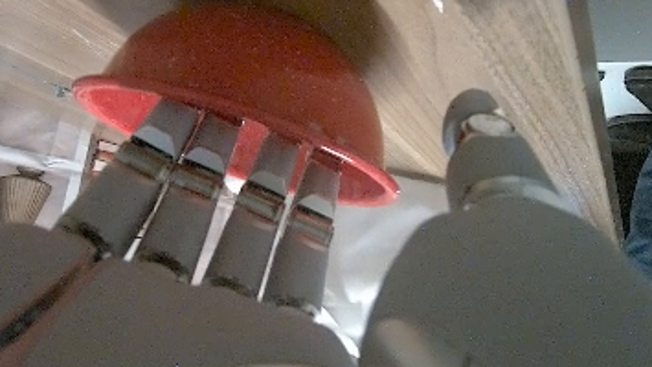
> Tell me if the spot at x=546, y=123 is nearer to the camera than 29 cm. True or false?
True.
> The spot at x=68, y=116 vs the spot at x=61, y=55: how much deeper into the scene is the first? Round it.
Approximately 27 cm.
> I'd like the distance from the camera to the spot at x=537, y=131. Round it.
Approximately 22 cm.
> Please compute the straight-line distance between the spot at x=537, y=131 and the spot at x=61, y=55. Round it.
Approximately 34 cm.
> Which one is closer up, the spot at x=340, y=10 or the spot at x=634, y=142?
The spot at x=340, y=10.
> What depth does the camera see the spot at x=456, y=33 at? Round it.
Approximately 16 cm.
